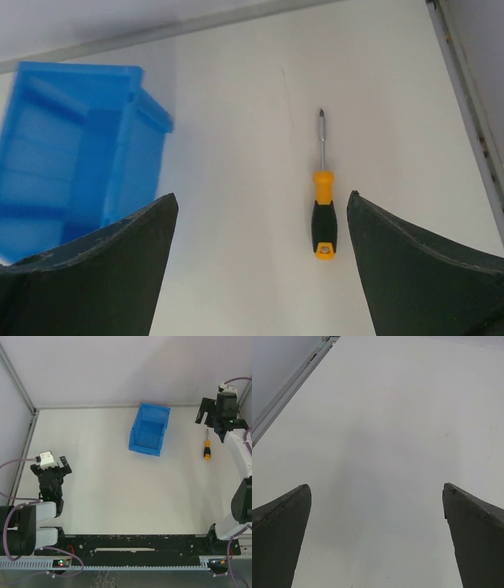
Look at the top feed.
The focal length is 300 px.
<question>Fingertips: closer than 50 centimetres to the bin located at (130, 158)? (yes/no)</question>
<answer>Yes.</answer>
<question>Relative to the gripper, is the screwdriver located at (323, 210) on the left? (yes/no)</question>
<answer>No.</answer>
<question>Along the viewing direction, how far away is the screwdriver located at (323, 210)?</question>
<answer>Roughly 36 centimetres.</answer>
